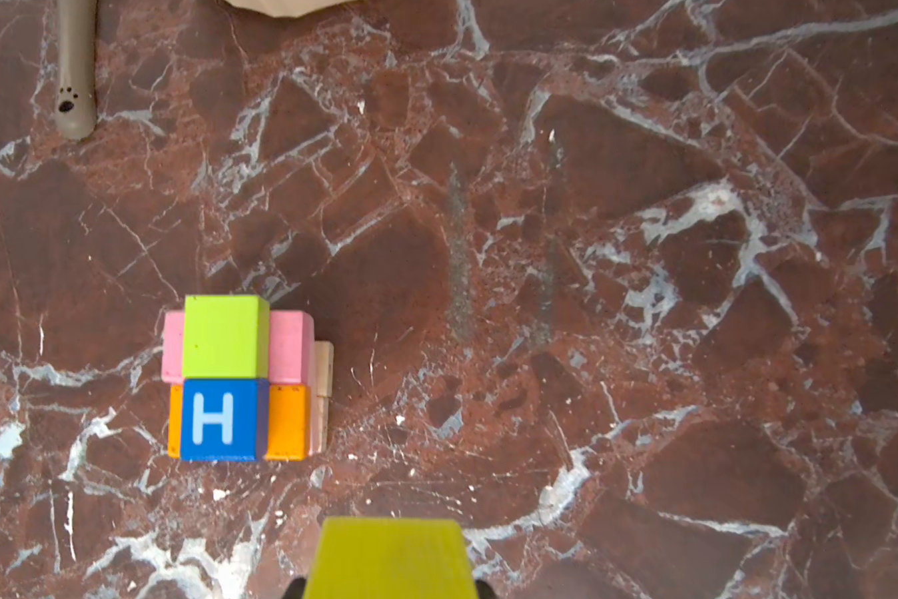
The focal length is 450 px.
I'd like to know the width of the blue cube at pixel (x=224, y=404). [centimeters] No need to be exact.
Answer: Something like 3 cm.
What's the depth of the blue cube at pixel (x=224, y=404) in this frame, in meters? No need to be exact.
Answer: I'd estimate 0.17 m.
